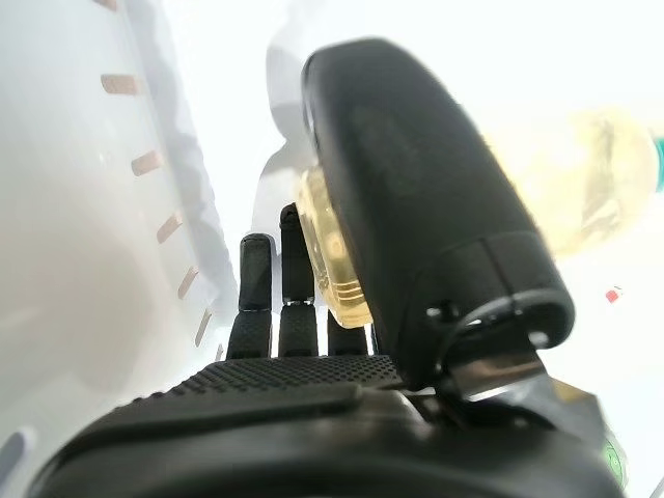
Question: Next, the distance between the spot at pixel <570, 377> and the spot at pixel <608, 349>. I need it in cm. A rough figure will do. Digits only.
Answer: 4

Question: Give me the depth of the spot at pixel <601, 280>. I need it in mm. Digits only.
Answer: 224

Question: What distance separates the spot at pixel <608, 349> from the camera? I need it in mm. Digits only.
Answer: 249

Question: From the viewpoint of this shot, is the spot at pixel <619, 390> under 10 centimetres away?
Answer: nope

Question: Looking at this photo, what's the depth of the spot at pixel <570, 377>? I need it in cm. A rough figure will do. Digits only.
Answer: 27

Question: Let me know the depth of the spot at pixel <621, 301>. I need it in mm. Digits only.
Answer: 232

